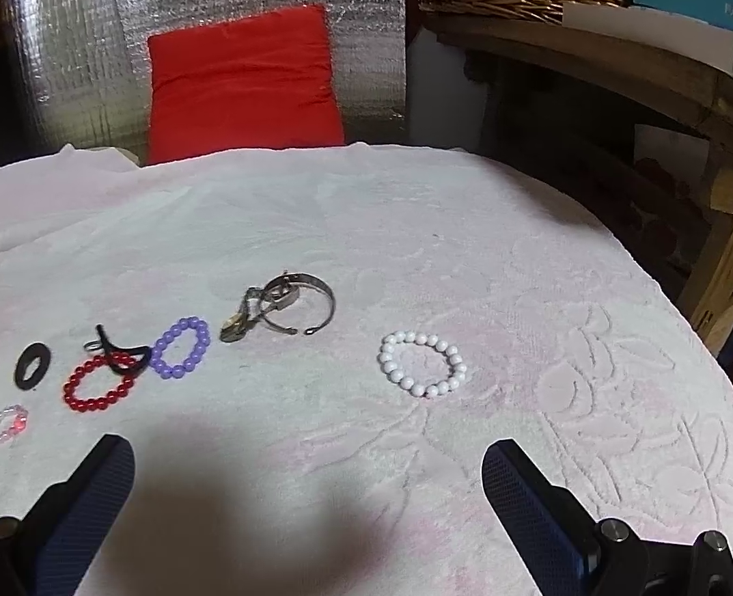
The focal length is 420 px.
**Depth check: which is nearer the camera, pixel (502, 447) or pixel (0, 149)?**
Pixel (502, 447)

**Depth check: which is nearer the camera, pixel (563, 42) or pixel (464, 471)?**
Pixel (464, 471)

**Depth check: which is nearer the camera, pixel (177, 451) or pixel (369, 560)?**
Pixel (369, 560)

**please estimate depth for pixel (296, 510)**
0.210 meters

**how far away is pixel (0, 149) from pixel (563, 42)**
1.211 meters

